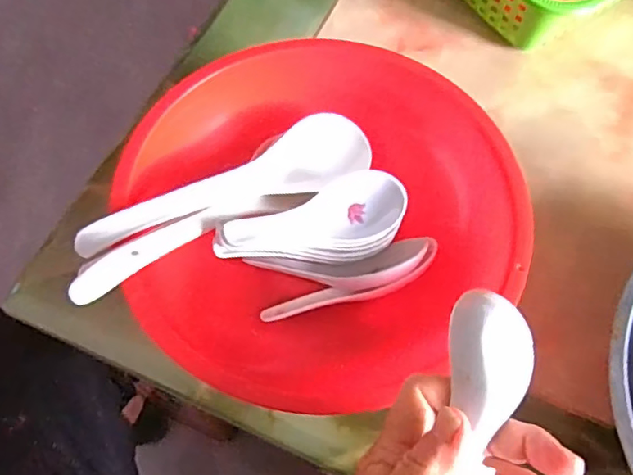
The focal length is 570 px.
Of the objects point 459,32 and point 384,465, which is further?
point 459,32

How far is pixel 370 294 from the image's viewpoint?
390 millimetres

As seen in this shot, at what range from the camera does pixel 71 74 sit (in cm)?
115.2

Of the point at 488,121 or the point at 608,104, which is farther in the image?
the point at 608,104

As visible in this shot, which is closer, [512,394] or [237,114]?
[512,394]

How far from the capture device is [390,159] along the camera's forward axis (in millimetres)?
405

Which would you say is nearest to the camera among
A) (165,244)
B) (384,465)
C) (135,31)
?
(384,465)

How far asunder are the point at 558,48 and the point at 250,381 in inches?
16.17

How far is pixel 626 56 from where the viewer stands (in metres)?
0.515

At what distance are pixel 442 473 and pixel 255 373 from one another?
0.135 m

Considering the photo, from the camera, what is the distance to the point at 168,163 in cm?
37.6

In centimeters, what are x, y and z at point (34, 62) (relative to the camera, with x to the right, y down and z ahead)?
(-57.4, -35.6, 115.5)

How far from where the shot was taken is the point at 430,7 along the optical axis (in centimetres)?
53.2

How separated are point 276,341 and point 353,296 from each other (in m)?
0.065

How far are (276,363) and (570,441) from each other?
199 mm

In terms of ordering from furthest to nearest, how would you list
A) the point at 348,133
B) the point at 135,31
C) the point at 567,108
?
the point at 135,31
the point at 567,108
the point at 348,133

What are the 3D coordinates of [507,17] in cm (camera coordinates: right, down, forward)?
(16.2, -18.7, 48.1)

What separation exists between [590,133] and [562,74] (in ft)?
0.212

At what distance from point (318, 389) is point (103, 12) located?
1092 millimetres

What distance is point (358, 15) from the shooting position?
1.706 feet

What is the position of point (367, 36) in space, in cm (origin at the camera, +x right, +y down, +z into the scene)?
(4.6, -18.1, 51.0)

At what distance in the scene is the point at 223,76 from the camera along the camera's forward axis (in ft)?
1.262

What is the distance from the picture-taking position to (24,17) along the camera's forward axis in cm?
115.3
